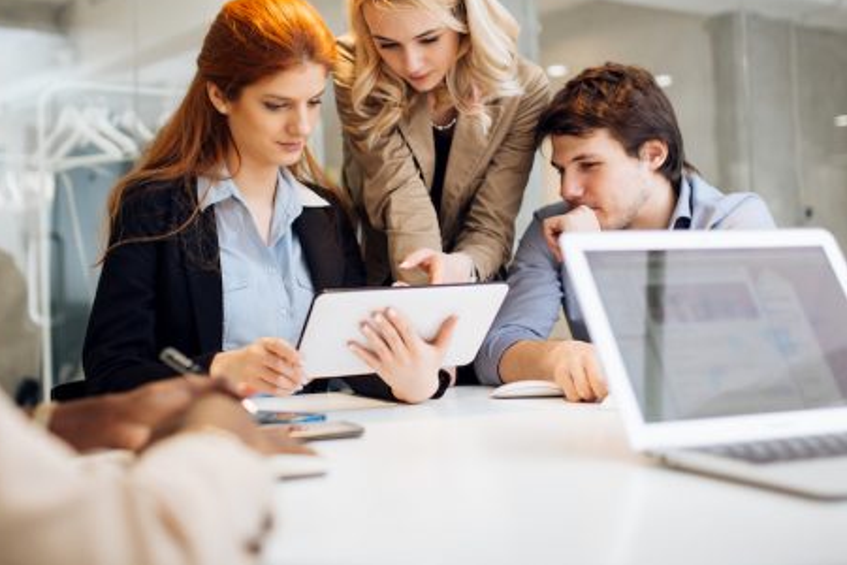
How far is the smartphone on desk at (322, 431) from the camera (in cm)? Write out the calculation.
Opposite edges: (289, 434), (364, 428)
Physical span ~ 8.7 cm
Span in pixels = sqrt((364 - 289)**2 + (434 - 428)**2) = 75 px
Focal length ~ 1110 px
Depth = focal length * physical span / span in pixels = 1110 * 8.7 / 75 = 128.8 cm
